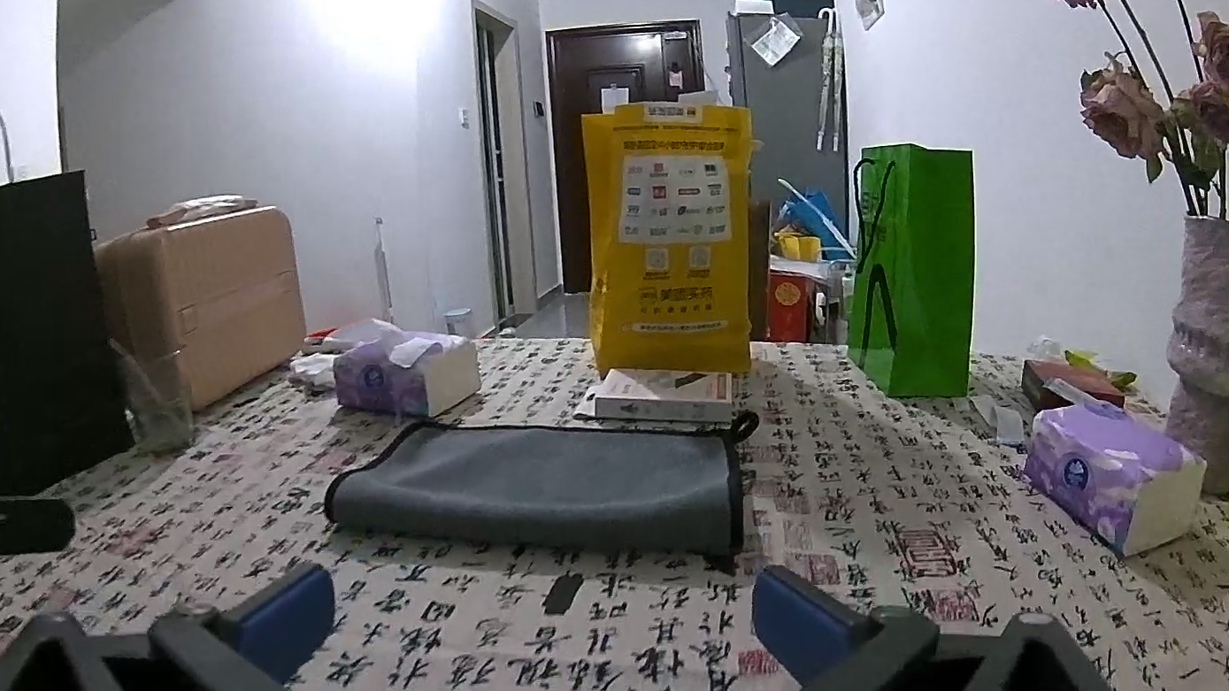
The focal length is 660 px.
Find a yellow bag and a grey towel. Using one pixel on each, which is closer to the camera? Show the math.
Yellow bag: at (669, 171), depth ~ 62.3 cm
Grey towel: at (522, 474), depth ~ 49.4 cm
Compare the depths: 49.4 < 62.3
Closer to the camera: grey towel
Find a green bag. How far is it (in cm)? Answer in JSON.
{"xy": [910, 315], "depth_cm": 60.0}
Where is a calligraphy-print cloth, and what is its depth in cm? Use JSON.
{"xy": [890, 502], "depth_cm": 43.3}
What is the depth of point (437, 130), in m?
3.027
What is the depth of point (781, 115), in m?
2.774
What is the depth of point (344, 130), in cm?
288.7
